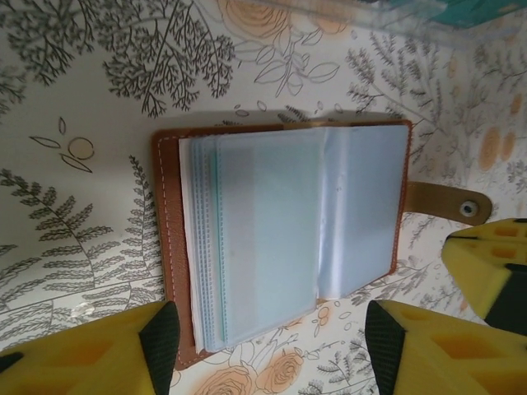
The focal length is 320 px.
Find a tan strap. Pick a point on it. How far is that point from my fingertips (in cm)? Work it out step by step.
Where the fingertips would meet: at (272, 315), depth ≈ 9.4 cm
Tan strap: at (445, 202), depth ≈ 20.4 cm
Ahead = object depth − fingertip depth = 20.4 − 9.4 = 11.0 cm
Right of the fingertips ≈ 11.3 cm
Down from the fingertips ≈ -3.2 cm
Straight-line distance = √(ahead² + right² + down²) = √(11.0² + 11.3² + (-3.2)²) = 16.1 cm
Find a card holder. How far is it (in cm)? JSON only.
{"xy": [284, 239], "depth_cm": 15.0}
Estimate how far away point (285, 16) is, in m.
0.135
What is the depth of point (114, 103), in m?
0.106
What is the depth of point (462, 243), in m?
0.174
